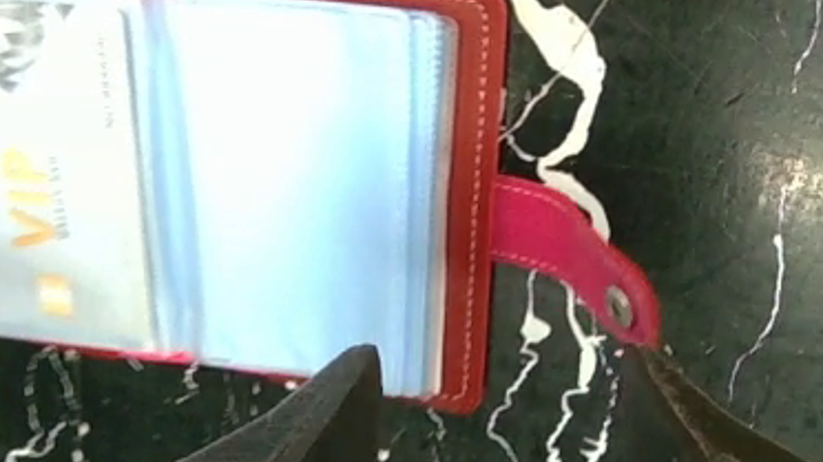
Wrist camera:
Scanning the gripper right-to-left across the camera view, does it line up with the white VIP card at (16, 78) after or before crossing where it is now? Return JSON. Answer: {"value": "after"}
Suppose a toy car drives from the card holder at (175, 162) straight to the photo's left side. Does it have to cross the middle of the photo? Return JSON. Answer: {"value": "no"}
